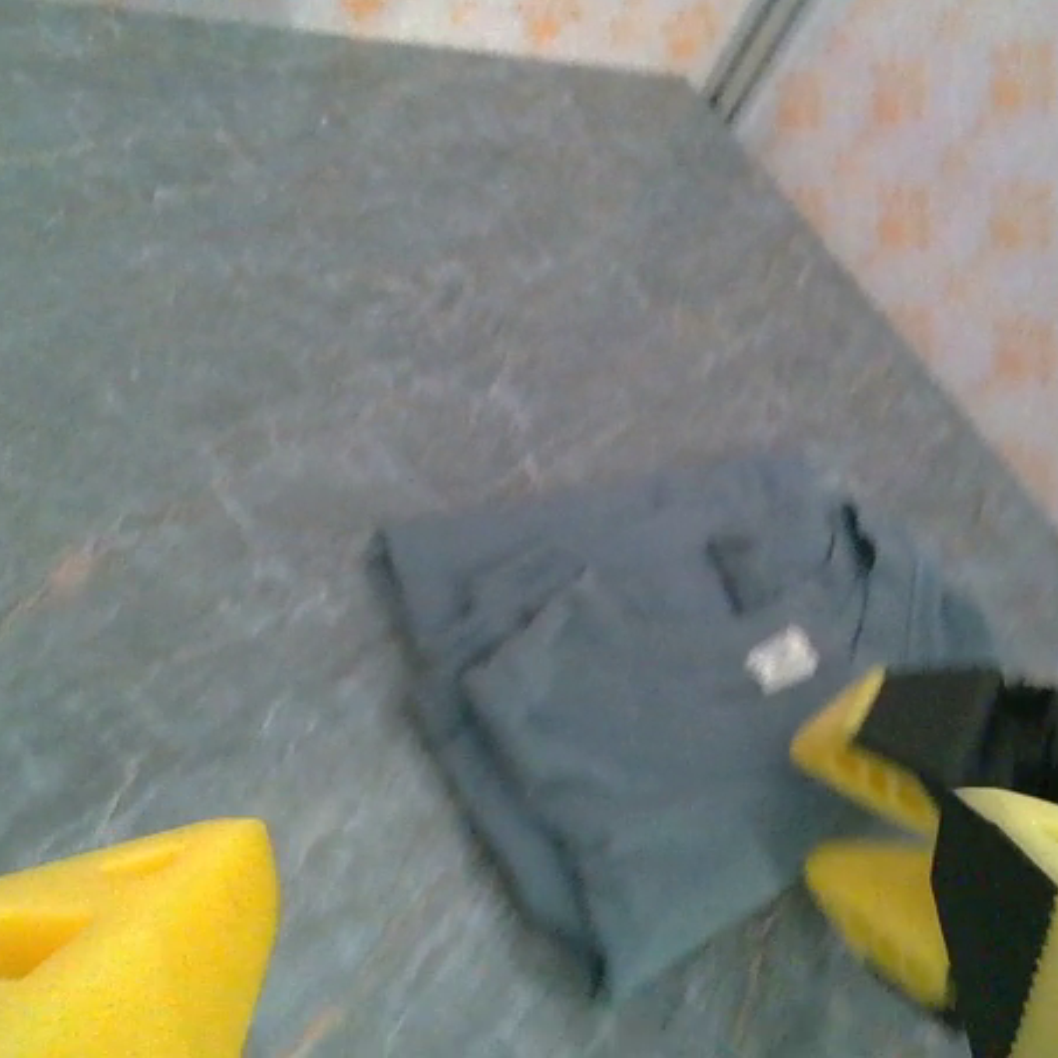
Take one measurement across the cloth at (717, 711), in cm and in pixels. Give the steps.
True size ≈ 18.2 cm
Edges: (574, 493), (808, 848)
Size in the image = √((808 − 574)² + (848 − 493)²) = 425 px
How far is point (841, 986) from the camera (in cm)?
34.4
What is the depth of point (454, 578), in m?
0.373
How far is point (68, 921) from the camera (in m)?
0.070
